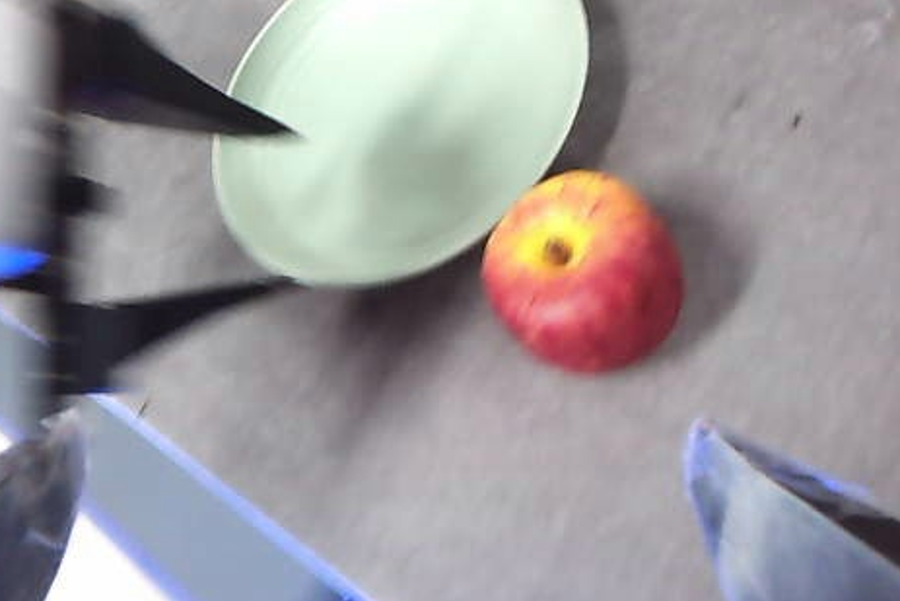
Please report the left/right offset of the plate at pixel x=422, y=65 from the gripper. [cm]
1.7 cm to the right
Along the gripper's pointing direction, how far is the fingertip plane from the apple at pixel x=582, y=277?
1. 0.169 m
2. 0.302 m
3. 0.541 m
1. 0.169 m
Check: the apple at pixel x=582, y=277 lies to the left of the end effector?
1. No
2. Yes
1. No
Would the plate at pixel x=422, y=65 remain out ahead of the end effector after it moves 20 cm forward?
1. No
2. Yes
2. Yes
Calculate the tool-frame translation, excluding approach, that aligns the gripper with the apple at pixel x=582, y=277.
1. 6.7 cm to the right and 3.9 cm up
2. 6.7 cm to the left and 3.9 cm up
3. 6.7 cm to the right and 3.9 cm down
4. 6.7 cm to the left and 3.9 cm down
3. 6.7 cm to the right and 3.9 cm down
